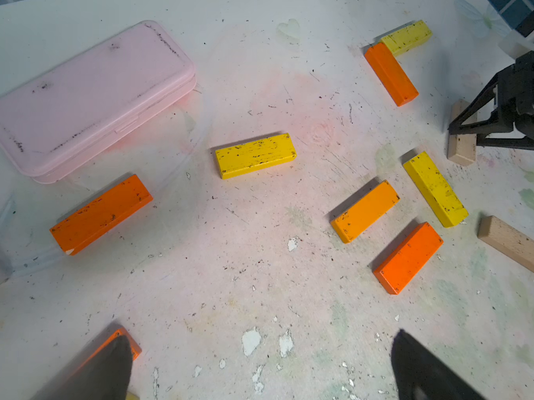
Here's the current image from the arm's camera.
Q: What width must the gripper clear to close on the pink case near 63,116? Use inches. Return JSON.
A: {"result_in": 3.6}
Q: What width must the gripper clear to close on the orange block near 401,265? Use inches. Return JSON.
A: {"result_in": 1.3}
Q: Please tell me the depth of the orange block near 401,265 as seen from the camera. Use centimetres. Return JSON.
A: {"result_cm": 29.1}
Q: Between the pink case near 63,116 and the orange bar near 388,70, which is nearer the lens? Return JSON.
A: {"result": "pink case"}
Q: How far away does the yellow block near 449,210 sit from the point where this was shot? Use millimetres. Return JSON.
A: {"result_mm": 319}
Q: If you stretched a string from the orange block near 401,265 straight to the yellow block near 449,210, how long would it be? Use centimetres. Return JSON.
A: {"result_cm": 9.5}
